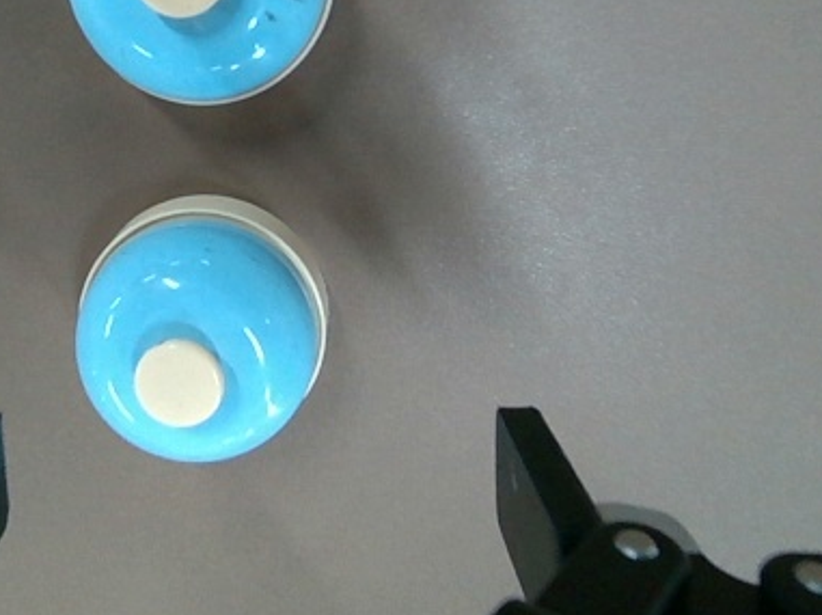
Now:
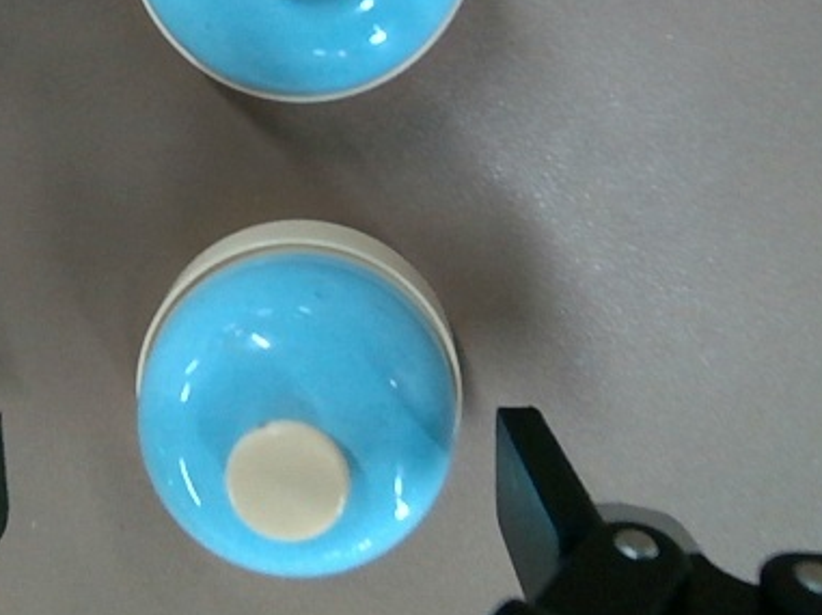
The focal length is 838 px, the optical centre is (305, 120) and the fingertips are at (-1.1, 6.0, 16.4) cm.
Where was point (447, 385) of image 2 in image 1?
[311, 317]
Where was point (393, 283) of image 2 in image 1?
[271, 243]
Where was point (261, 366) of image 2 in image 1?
[166, 301]
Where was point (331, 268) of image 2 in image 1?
[224, 232]
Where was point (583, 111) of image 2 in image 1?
[425, 110]
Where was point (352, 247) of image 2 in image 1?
[242, 215]
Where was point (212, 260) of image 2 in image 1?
[140, 221]
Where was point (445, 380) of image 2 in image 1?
[308, 314]
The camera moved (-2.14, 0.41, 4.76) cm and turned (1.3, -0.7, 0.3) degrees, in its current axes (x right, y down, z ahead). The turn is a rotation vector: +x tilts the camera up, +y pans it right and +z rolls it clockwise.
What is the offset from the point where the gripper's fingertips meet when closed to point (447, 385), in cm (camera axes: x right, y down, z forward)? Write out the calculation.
In image 1: (311, 317)
Lens distortion: small
With the camera's turn undone = (311, 317) rotated by (-1.3, 0.7, -0.3) degrees = (322, 337)
Disparity in x = 322 - 447 = -125 px
Pixels from centre = 322 - 305 = 17 px
Depth = (focal length × move right - pixels from centre × move ahead) / disparity = (838 × (-2.14) - 17 × 4.76) / (-125) = (-1793.32 - 80.92) / (-125) = -1874.24 / (-125) = 15.0 cm
Right of the camera = (x - centre x) × depth / focal length = (447 - 305) × 15.0 / 838 = 2.5 cm
Down from the camera = (y - centre y) × depth / focal length = (385 - 120) × 15.0 / 838 = 4.7 cm
Offset = (right, down, depth) - fingertips = (2.5, 4.7, 15.0) - (-1.1, 6.0, 16.4) = (3.6, -1.3, -1.4) cm
Would the fingertips close on that exact spot? maybe
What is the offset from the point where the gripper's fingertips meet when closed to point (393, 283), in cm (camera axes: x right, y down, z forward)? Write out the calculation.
In image 1: (271, 243)
Lens distortion: small
With the camera's turn undone = (271, 243) rotated by (-1.3, 0.7, -0.3) degrees = (282, 263)
Disparity in x = 282 - 393 = -111 px
Pixels from centre = 282 - 305 = -23 px
Depth = (focal length × move right - pixels from centre × move ahead) / disparity = (838 × (-2.14) - (-23) × 4.76) / (-111) = (-1793.32 - (-109.48)) / (-111) = -1683.84 / (-111) = 15.2 cm
Right of the camera = (x - centre x) × depth / focal length = (393 - 305) × 15.2 / 838 = 1.6 cm
Down from the camera = (y - centre y) × depth / focal length = (283 - 120) × 15.2 / 838 = 3.0 cm
Offset = (right, down, depth) - fingertips = (1.6, 3.0, 15.2) - (-1.1, 6.0, 16.4) = (2.7, -3.0, -1.2) cm
Would the fingertips close on that exact spot? no
